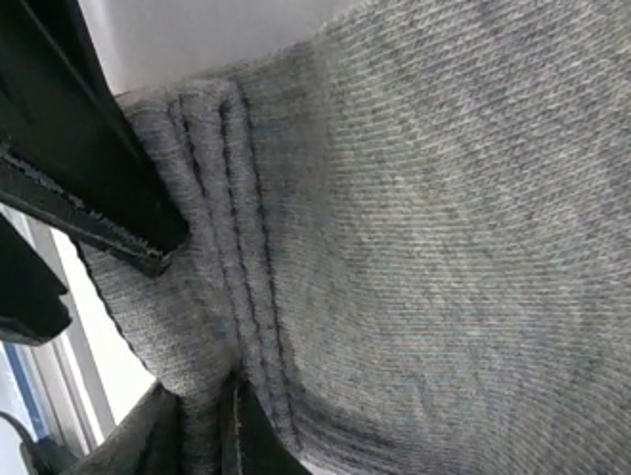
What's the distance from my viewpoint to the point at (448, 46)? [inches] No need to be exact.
4 inches
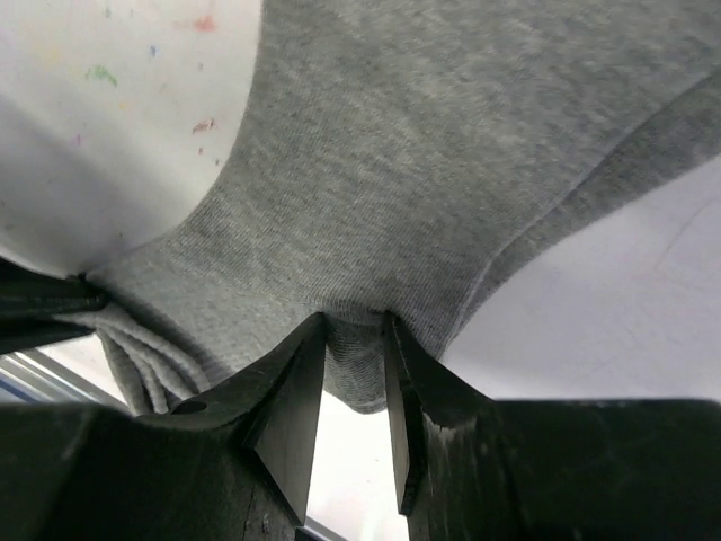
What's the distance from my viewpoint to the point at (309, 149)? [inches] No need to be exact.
5 inches
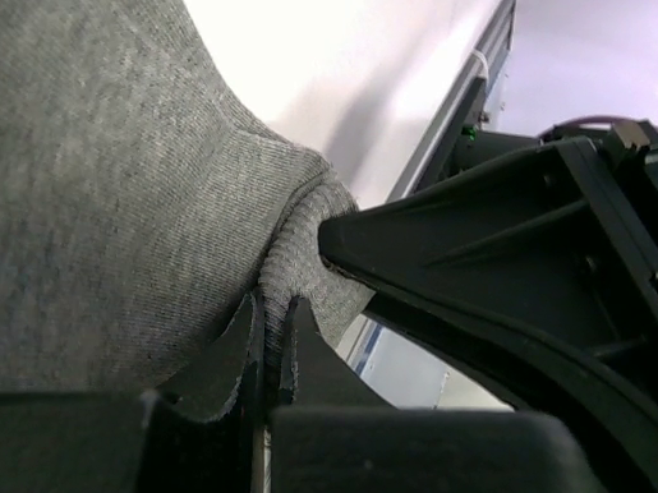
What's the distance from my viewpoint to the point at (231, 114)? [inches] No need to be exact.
5 inches
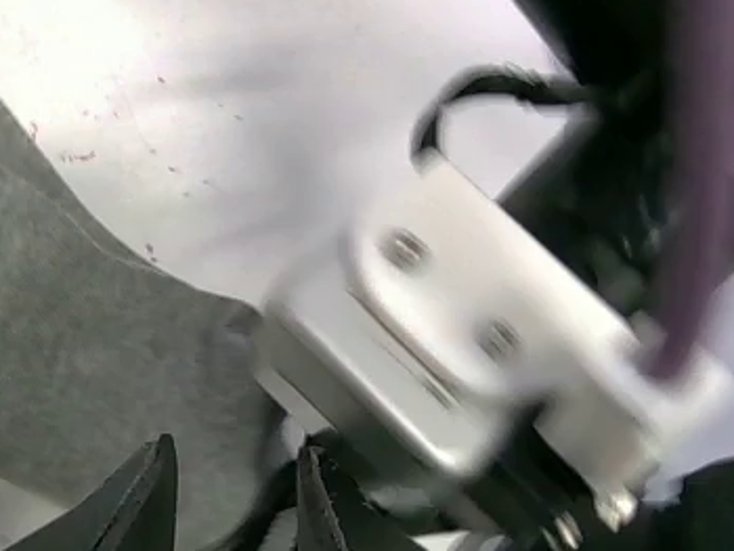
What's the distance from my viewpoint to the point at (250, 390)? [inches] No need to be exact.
11 inches
